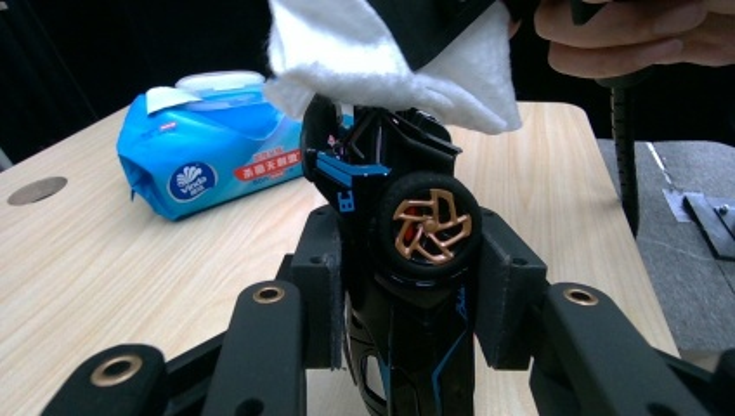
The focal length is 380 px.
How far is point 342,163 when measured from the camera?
0.084 metres

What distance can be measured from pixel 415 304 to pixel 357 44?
2.38 inches

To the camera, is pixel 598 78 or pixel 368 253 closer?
pixel 368 253

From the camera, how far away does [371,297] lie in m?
0.087

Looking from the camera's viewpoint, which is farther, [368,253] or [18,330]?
[18,330]

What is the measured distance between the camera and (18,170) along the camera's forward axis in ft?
1.323

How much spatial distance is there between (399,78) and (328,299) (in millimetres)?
55

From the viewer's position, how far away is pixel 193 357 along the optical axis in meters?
0.063

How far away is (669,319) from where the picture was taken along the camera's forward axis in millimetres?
919

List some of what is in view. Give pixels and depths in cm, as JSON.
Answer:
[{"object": "black-and-blue toy car", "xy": [408, 215], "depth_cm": 7.9}]

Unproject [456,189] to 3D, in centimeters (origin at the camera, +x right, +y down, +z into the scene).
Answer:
(1.9, -0.4, 8.0)

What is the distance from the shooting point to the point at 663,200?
1264mm

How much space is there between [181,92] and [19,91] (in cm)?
179.5

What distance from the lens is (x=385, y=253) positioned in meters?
0.079

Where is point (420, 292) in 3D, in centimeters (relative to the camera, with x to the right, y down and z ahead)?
(1.1, 1.8, 8.1)

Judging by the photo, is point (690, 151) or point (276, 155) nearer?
point (276, 155)

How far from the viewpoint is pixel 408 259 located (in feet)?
0.263

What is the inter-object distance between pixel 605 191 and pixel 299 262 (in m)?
0.289
